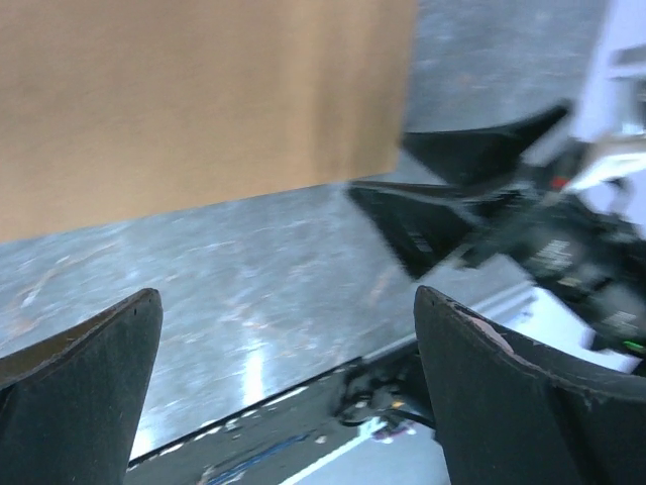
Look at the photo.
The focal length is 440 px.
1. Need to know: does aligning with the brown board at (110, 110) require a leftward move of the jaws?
yes
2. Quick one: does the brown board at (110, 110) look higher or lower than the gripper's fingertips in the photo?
higher
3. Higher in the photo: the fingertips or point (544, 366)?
the fingertips
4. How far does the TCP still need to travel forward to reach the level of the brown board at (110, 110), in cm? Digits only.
11.6
